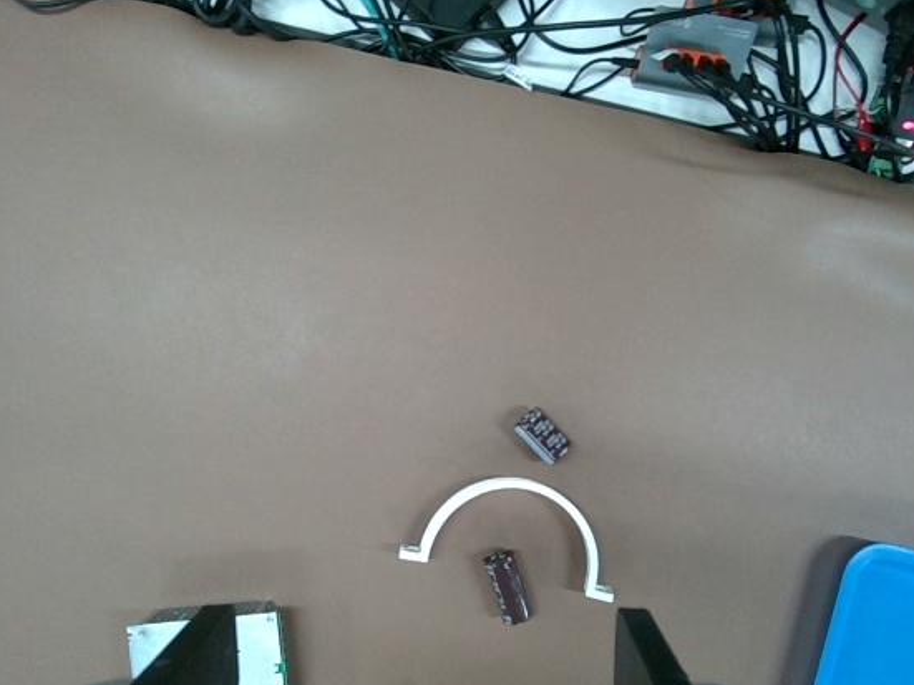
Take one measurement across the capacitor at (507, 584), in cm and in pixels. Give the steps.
Actual size ≈ 6.8 cm
Endpoints: (496, 550), (520, 622)
Size in the image = √((520 − 496)² + (622 − 550)²) = 76 px
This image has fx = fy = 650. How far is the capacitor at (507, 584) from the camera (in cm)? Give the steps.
Distance from the camera = focal length × actual size ÷ size in the image = 650 × 6.8 ÷ 76 = 58.2 cm
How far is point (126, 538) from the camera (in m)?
0.58
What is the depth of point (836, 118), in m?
0.60
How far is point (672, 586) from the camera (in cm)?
60.8
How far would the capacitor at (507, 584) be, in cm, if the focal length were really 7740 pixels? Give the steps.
Distance from the camera = focal length × actual size ÷ size in the image = 7740 × 6.8 ÷ 76 = 692.5 cm
